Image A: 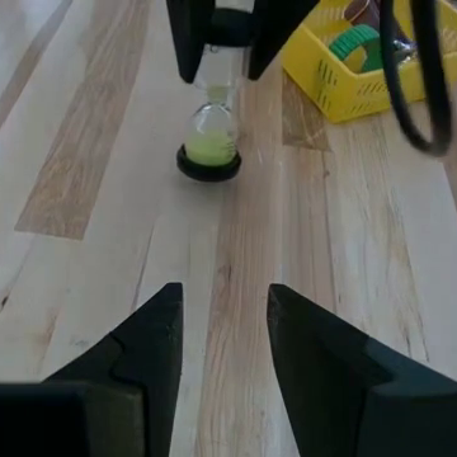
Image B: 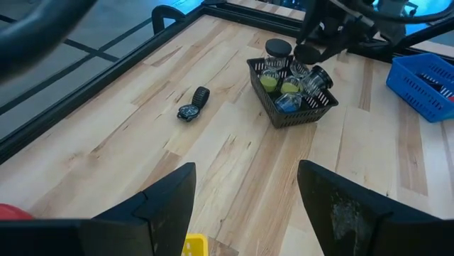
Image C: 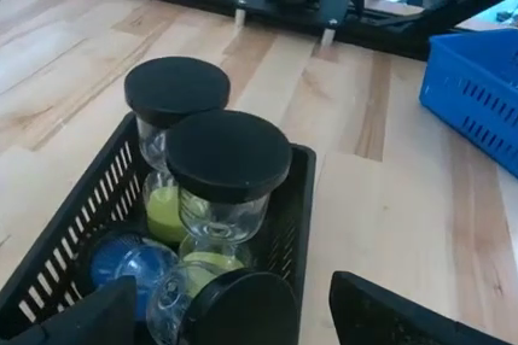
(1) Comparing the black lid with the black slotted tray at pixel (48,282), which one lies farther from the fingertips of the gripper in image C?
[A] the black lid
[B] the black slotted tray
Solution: [B]
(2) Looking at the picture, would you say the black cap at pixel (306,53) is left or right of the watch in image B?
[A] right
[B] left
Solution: [A]
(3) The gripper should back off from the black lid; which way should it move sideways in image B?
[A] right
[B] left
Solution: [B]
